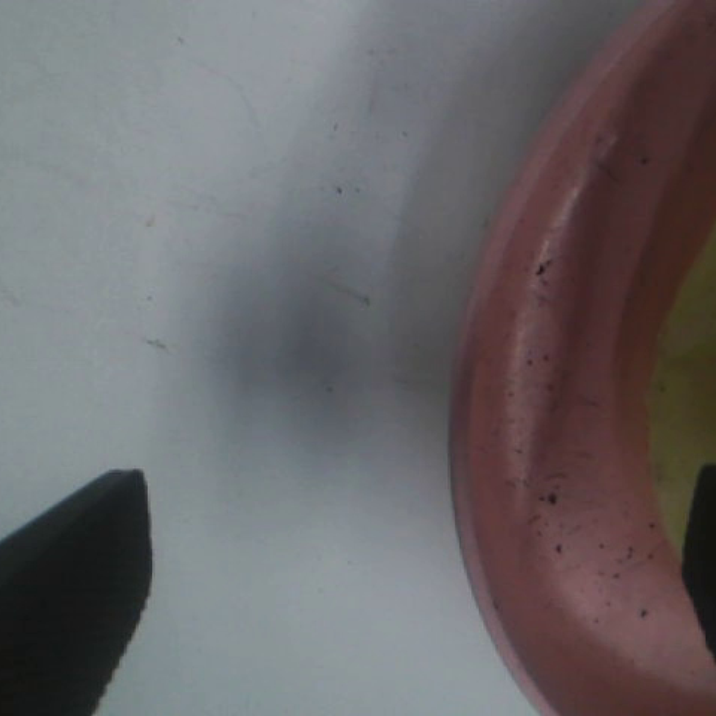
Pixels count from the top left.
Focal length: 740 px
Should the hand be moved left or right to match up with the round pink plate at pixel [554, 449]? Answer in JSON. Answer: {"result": "right"}
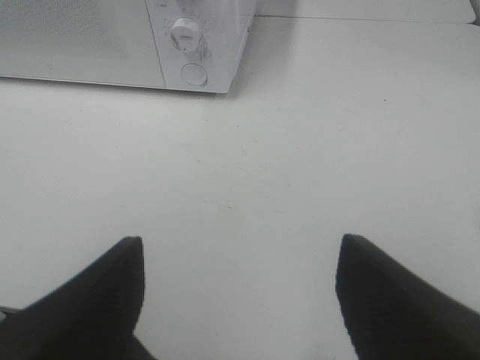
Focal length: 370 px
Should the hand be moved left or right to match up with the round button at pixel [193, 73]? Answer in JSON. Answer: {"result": "left"}
